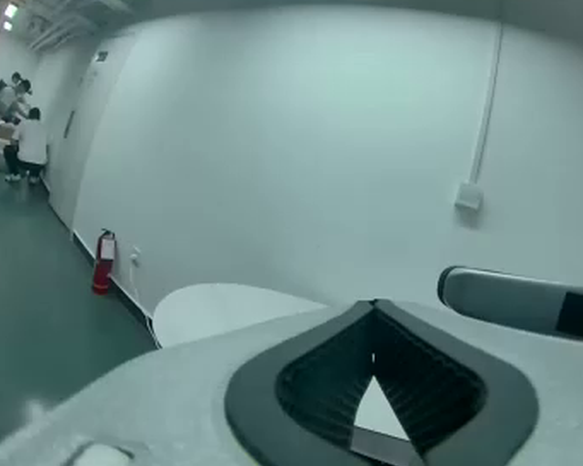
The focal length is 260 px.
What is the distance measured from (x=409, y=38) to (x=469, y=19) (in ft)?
1.059

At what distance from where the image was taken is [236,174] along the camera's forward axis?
4.458 ft

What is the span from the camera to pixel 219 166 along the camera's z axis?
1.423 m

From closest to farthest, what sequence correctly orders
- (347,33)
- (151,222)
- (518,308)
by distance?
(518,308), (347,33), (151,222)

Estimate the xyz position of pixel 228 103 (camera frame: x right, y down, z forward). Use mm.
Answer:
(-396, -717, 1406)

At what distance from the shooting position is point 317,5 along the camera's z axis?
112.6 centimetres

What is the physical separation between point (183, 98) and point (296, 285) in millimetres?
1395

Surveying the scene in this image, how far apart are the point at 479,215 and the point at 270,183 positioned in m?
0.938

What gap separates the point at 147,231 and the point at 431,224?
1.717 m

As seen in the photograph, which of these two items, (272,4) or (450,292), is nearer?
(450,292)

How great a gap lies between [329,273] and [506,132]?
0.962 m

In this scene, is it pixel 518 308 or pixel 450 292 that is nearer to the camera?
pixel 518 308

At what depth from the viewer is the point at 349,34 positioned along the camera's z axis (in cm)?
103.5

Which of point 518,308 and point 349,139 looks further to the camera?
point 349,139

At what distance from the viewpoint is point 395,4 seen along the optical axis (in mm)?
906

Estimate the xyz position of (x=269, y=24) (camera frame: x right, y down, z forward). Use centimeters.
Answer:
(-21.9, -121.6, 128.2)

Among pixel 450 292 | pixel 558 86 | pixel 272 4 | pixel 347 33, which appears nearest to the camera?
pixel 450 292

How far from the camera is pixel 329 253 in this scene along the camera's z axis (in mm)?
1114

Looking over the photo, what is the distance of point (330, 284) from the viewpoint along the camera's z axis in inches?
44.01

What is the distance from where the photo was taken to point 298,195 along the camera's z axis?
1.178m

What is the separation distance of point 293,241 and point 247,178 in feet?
1.337

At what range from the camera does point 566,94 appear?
21.94 inches

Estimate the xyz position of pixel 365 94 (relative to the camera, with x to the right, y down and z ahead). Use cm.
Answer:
(30.1, -61.6, 100.7)
